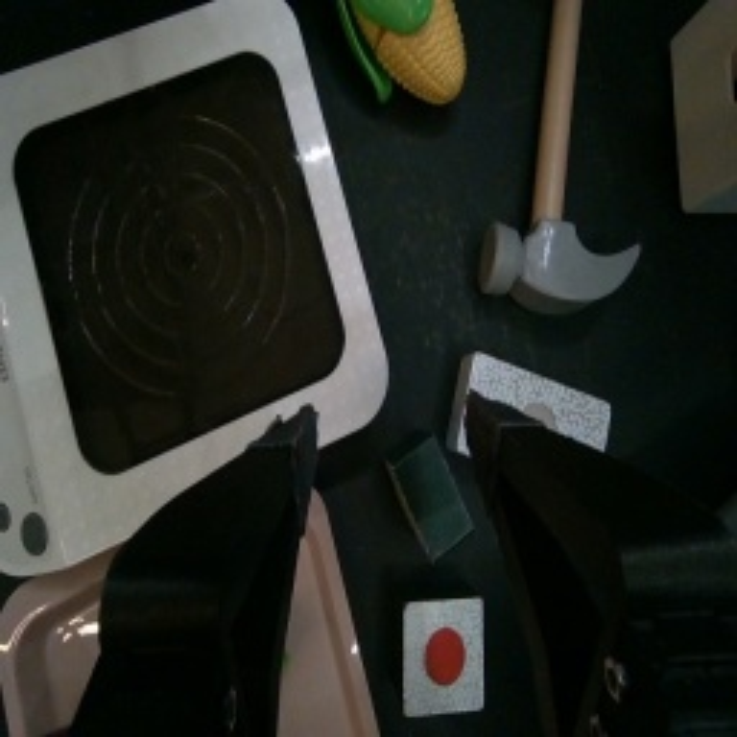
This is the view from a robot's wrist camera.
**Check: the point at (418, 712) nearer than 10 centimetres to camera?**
no

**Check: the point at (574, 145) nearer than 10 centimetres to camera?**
no

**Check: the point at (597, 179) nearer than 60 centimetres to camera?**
yes

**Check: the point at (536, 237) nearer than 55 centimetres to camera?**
yes

